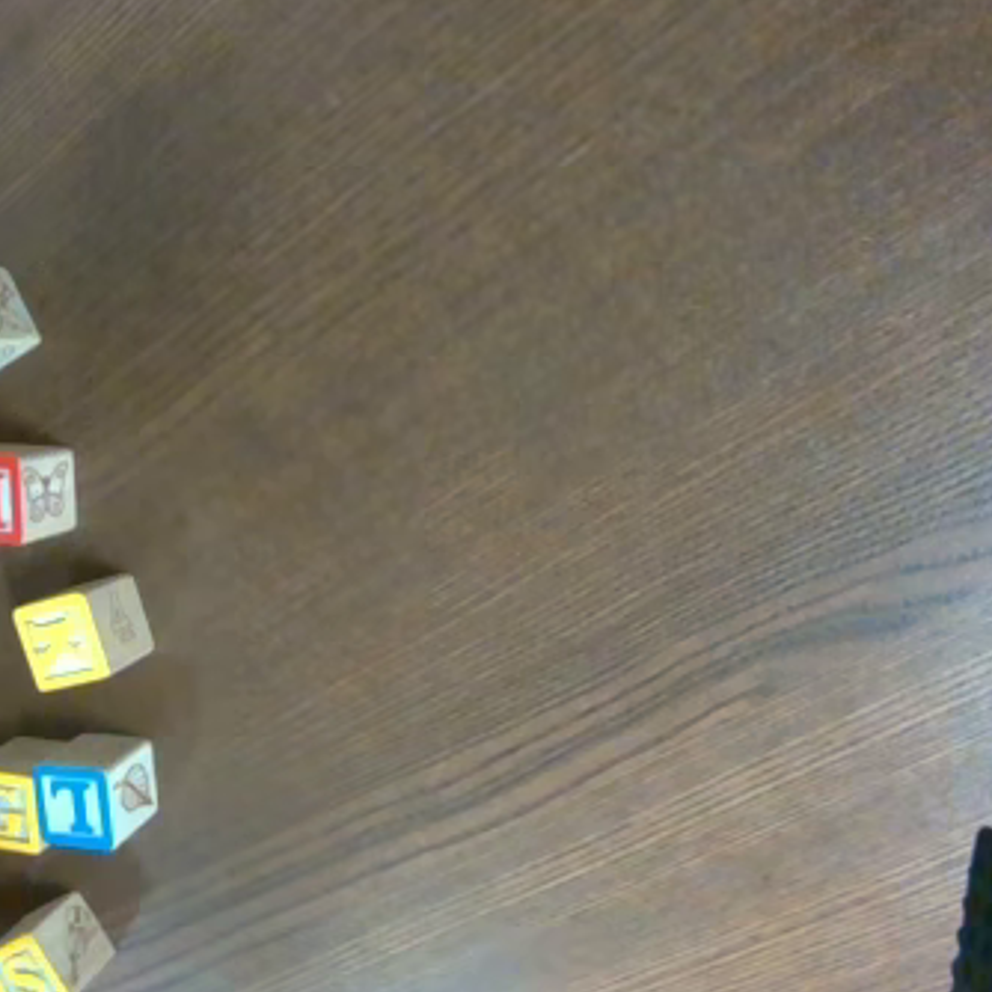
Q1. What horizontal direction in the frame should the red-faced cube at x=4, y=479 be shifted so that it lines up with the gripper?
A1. right

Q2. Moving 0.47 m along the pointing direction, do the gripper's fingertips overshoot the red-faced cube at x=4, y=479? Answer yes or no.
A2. Yes.

